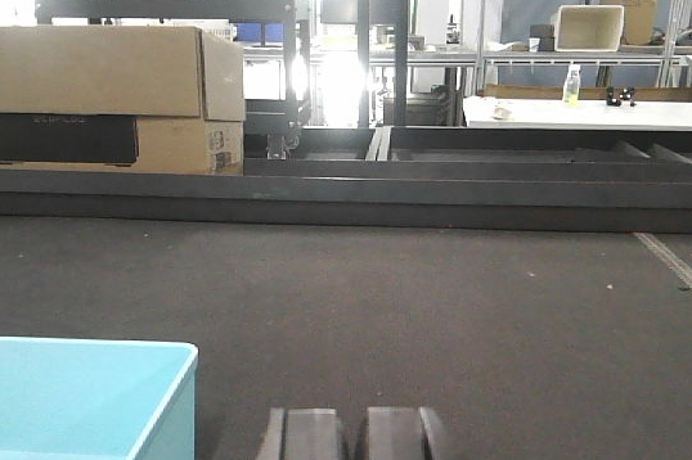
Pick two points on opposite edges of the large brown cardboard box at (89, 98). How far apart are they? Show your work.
Actual size ~ 21.4 cm
Edges: (89, 168), (91, 26)
Size in the image = sqrt((91 - 89)**2 + (168 - 26)**2) = 142 px
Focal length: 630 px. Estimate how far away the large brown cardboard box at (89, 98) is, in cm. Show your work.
Depth = focal length * actual size / size in the image = 630 * 21.4 / 142 = 94.9 cm
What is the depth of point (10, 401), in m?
0.492
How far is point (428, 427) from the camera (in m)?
0.105
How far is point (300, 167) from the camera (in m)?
1.237
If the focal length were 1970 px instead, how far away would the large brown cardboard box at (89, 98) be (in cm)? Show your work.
Depth = focal length * actual size / size in the image = 1970 * 21.4 / 142 = 296.9 cm
